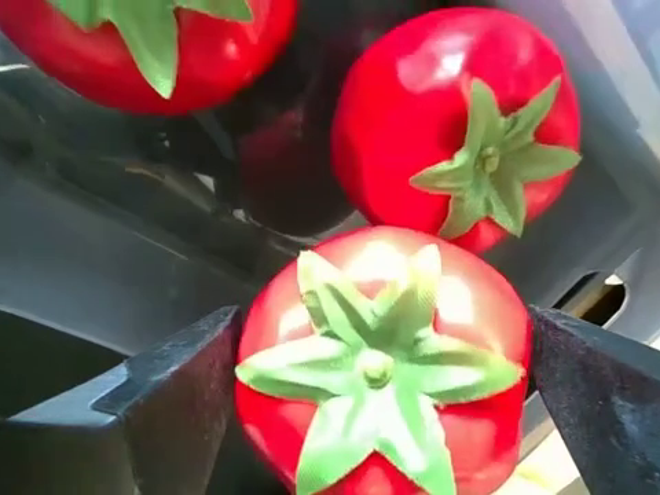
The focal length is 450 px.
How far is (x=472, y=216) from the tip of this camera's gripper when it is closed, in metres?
0.036

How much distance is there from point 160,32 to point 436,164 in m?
0.067

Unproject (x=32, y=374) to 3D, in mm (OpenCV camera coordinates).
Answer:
(-121, 52, 186)

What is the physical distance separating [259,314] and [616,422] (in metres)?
0.071

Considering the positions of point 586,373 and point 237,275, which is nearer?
point 586,373

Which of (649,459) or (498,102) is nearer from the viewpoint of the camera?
(649,459)

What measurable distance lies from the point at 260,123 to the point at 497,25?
3.23 inches

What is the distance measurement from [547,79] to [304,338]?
0.088 m

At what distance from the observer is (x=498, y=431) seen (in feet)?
0.286

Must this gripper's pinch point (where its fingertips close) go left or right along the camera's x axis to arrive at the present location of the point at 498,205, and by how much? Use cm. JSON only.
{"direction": "right", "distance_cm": 3.0}

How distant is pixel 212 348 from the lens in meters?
0.087

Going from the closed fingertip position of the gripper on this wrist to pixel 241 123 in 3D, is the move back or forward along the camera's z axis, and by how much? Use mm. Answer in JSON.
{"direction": "forward", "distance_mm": 46}

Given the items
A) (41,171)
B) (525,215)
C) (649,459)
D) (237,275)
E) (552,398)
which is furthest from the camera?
(237,275)

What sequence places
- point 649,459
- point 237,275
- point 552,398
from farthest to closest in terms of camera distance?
point 237,275, point 552,398, point 649,459

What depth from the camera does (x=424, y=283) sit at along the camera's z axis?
8.6 centimetres

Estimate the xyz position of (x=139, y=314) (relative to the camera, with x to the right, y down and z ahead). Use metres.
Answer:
(-0.076, 0.027, 0.181)

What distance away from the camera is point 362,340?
8.8cm

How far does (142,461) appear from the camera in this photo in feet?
0.210

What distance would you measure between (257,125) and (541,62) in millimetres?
91

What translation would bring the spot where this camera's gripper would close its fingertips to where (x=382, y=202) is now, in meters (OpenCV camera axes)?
(-0.001, -0.031, 0.012)

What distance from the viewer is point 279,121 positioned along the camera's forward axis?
0.157 metres

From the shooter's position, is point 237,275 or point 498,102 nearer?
point 498,102

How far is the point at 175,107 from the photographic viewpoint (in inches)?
4.17

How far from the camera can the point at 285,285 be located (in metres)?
0.099

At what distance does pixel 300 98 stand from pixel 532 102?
78 millimetres

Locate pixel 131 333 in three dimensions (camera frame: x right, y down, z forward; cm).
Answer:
(-8.1, 3.5, 18.5)

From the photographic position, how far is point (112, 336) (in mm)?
184
